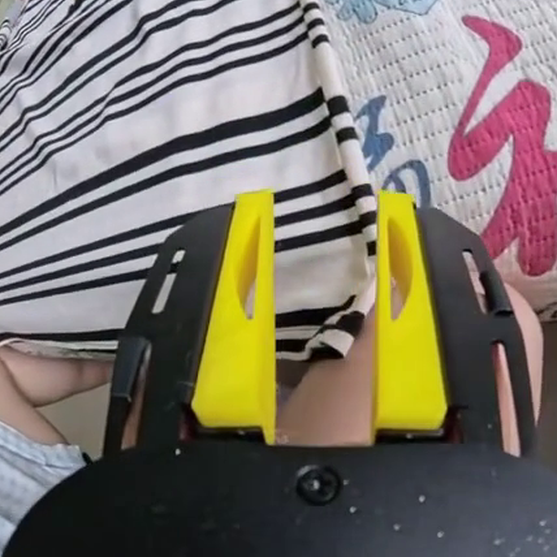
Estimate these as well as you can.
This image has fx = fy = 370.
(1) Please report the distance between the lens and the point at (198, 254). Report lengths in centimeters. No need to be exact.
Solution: 10 centimeters.
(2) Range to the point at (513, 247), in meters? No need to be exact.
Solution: 0.19 meters.
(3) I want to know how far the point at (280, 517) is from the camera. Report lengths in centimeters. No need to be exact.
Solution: 5 centimeters.
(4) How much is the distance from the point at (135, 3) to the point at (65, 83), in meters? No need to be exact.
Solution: 0.13 meters.
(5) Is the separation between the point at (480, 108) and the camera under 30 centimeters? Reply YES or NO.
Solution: YES.
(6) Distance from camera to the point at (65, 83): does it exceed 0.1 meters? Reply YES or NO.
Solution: YES.
